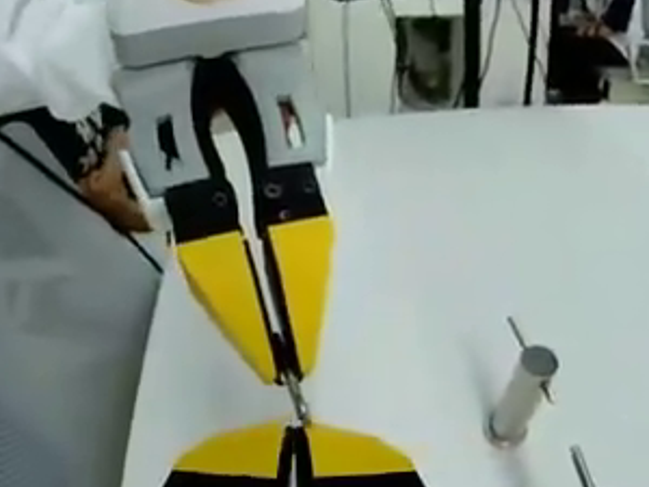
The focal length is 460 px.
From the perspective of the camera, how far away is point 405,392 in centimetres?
25.6

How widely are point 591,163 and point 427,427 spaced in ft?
1.270

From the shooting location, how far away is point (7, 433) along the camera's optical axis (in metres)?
0.190

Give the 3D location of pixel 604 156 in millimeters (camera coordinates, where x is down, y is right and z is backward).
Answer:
(-98, 342, -472)

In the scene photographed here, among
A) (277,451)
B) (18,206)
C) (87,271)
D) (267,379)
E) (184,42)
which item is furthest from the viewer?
(87,271)

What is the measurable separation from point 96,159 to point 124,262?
541mm

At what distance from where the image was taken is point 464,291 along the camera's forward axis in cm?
32.0

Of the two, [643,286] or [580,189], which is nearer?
[643,286]

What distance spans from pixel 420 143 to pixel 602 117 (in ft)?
1.030

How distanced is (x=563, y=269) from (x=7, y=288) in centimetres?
39.3

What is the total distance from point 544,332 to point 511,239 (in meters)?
0.102

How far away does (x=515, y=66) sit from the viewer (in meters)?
1.915

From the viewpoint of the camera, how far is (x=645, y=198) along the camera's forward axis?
0.398 meters

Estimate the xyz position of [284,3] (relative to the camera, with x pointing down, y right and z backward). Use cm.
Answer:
(-9.0, -1.3, -15.4)

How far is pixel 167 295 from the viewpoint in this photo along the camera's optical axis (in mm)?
329

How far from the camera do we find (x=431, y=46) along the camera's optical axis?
7.791 ft

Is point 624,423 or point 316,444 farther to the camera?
point 624,423

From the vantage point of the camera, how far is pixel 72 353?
25.3 cm

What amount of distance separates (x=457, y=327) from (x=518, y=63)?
202.0cm

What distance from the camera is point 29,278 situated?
0.799ft

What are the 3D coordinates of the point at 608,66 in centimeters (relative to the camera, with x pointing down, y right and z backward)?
(-86.9, 148.7, -188.4)

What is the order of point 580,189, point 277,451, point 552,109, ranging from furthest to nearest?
point 552,109 > point 580,189 > point 277,451
